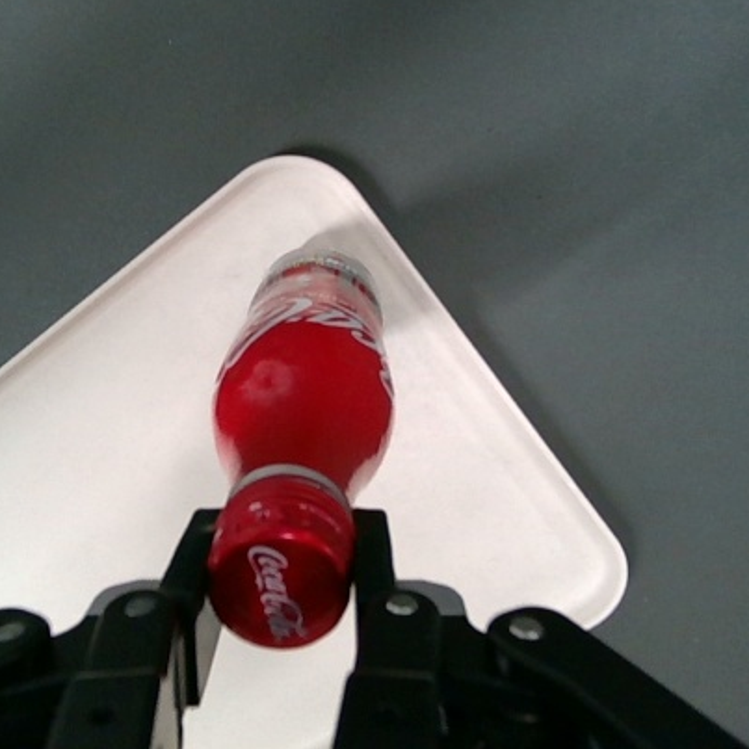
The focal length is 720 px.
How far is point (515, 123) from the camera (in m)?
0.288
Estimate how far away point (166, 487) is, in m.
0.343
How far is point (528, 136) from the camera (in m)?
0.289
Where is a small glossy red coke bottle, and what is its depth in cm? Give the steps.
Position in the image: (300, 389)
Edge pixels: (218, 448), (383, 454)
Size in the image = √((383 - 218)² + (454 - 448)²) = 165 px
Real size ≈ 3.9 cm
Distance from the camera = focal length × real size / size in the image = 720 × 3.9 / 165 = 17.0 cm
